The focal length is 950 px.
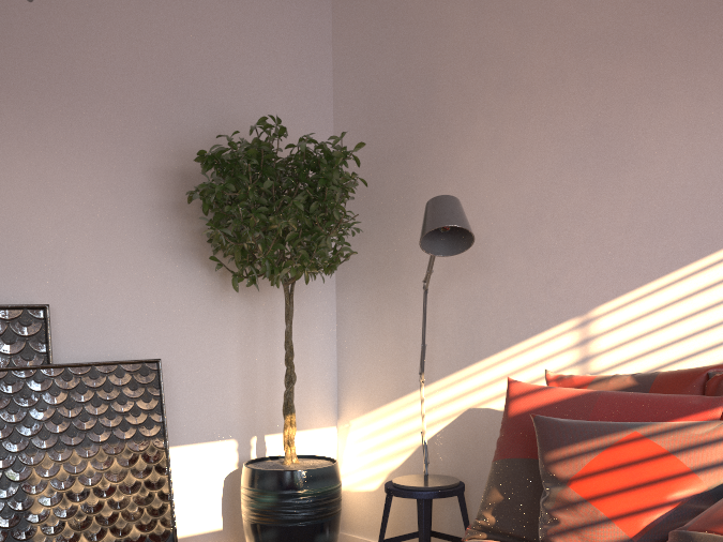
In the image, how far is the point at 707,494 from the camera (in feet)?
8.17

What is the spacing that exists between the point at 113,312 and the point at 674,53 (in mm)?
2390

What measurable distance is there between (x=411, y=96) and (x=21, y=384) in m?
2.07

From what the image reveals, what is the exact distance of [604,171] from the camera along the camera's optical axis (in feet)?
11.7

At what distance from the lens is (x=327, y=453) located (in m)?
4.68

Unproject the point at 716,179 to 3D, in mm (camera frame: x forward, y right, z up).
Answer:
(3215, 1198, 308)

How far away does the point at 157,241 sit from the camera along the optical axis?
412 cm

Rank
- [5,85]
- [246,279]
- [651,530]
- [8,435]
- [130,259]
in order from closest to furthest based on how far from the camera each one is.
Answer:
[651,530] → [8,435] → [5,85] → [130,259] → [246,279]

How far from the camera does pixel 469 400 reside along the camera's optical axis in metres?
4.05

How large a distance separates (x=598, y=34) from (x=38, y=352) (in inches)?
95.5

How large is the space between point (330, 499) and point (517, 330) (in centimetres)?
106

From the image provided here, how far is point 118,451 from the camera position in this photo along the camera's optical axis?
3.74m

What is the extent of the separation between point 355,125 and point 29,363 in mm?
1905

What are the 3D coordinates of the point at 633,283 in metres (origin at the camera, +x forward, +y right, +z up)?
(3.45, 0.99, -0.04)

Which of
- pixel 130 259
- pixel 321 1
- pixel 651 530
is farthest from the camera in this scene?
pixel 321 1

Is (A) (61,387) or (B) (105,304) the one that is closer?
(A) (61,387)

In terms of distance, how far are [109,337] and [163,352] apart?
0.84 ft

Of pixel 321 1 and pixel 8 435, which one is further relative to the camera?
pixel 321 1

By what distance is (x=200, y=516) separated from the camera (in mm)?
4196

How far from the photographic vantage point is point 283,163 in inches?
172

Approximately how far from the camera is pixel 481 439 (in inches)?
157

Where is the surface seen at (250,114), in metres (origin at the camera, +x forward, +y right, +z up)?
(4.46, -0.51, 0.71)

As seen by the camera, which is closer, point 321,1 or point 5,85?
point 5,85
